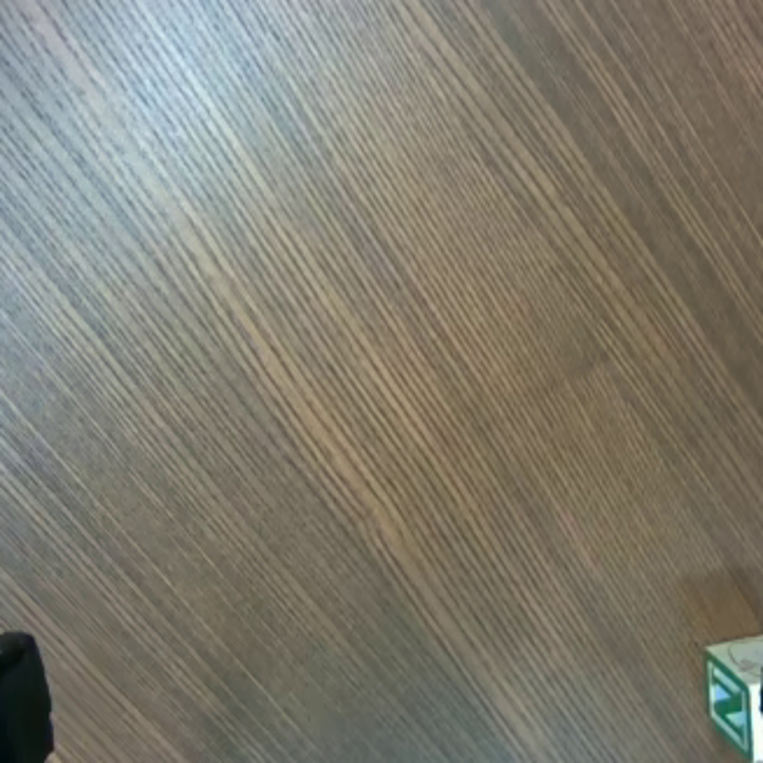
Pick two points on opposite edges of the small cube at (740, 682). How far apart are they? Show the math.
Real size: about 3.6 cm
Edge pixels: (731, 742), (747, 638)
Size in the image = sqrt((747 - 731)^2 + (742 - 638)^2) = 105 px
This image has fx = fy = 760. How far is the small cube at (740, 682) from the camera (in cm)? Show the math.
Depth = focal length * real size / size in the image = 760 * 3.6 / 105 = 26.1 cm
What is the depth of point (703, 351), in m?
0.261
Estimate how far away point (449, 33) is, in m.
0.235
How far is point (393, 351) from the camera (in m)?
0.244
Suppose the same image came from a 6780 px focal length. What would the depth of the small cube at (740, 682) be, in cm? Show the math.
Depth = focal length * real size / size in the image = 6780 * 3.6 / 105 = 232.5 cm
